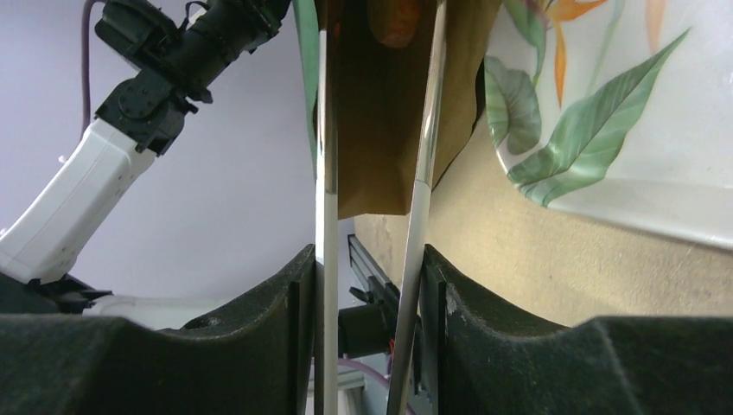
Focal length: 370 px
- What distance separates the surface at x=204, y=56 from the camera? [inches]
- 16.7 inches
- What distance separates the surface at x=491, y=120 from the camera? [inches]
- 6.9 inches
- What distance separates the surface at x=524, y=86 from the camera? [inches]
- 6.7 inches
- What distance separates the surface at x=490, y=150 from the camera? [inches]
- 8.6 inches
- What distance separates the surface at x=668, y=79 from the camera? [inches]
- 4.3 inches
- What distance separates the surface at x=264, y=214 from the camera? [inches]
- 28.0 inches
